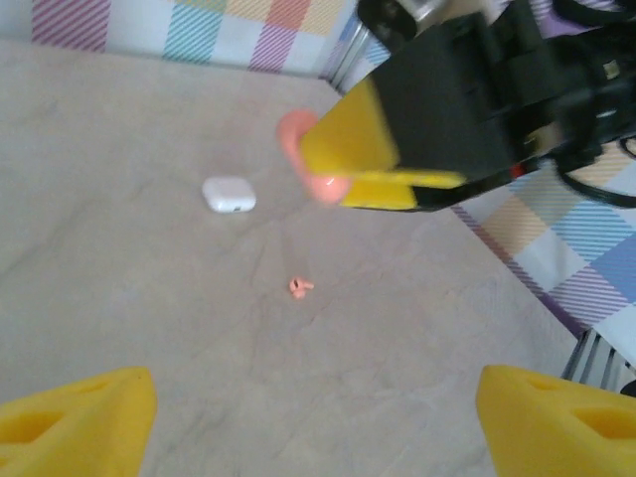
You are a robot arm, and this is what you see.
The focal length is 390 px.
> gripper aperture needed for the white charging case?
5.7 centimeters
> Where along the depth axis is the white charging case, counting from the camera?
Roughly 43.3 centimeters from the viewpoint.
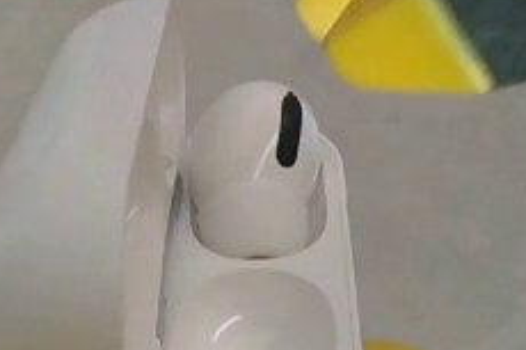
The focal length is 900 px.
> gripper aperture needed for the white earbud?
1.5 centimeters
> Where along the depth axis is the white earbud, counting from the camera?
Roughly 9.7 centimeters from the viewpoint.
